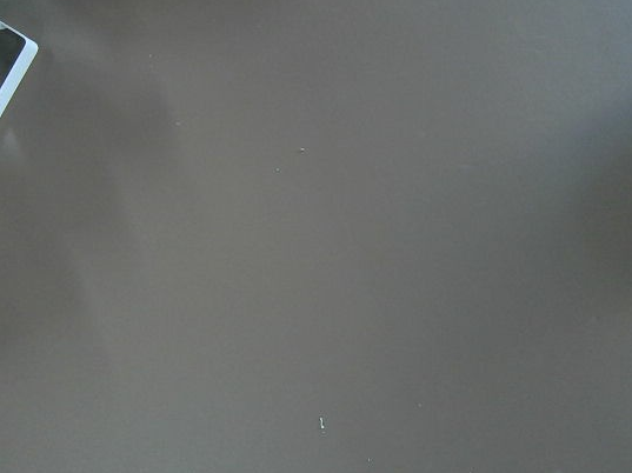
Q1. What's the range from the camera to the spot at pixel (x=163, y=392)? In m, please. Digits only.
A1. 0.388

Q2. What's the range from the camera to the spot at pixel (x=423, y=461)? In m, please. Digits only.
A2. 0.383

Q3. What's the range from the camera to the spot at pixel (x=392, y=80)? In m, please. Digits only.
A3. 0.378

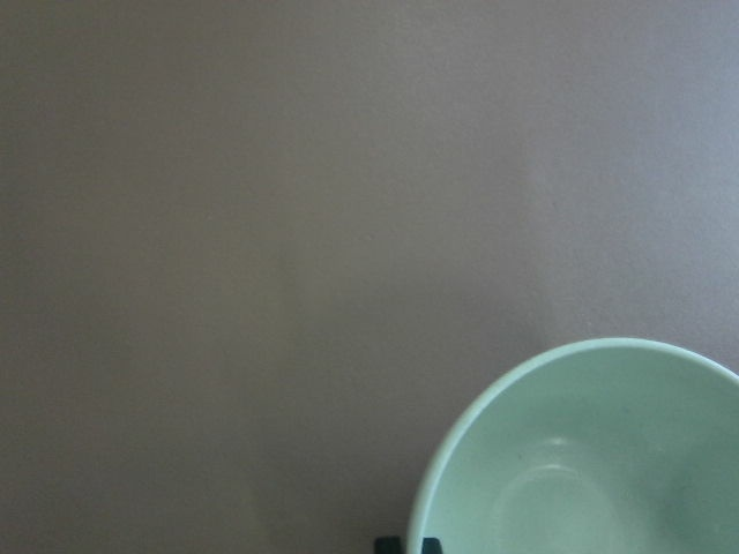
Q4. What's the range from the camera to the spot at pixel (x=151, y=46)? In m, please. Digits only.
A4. 0.231

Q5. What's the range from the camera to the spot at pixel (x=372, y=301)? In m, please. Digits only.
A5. 0.226

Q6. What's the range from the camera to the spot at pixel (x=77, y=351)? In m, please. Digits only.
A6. 0.204

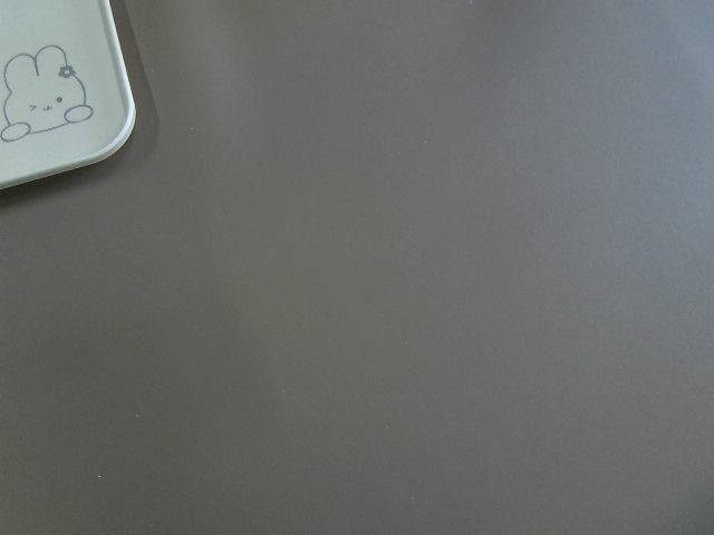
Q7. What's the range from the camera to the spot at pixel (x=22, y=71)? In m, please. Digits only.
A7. 0.340

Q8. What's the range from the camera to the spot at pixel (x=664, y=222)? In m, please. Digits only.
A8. 0.323

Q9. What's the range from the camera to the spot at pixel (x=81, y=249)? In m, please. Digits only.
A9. 0.314

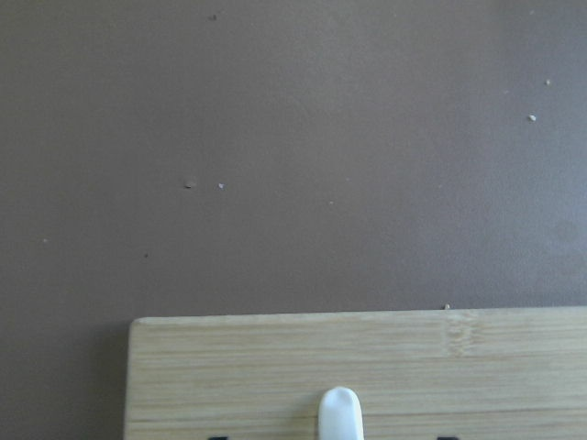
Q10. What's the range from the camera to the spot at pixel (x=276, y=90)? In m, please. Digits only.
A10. 0.226

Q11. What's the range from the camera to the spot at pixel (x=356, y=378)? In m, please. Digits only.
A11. 0.183

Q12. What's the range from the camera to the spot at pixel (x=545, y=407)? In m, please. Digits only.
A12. 0.182

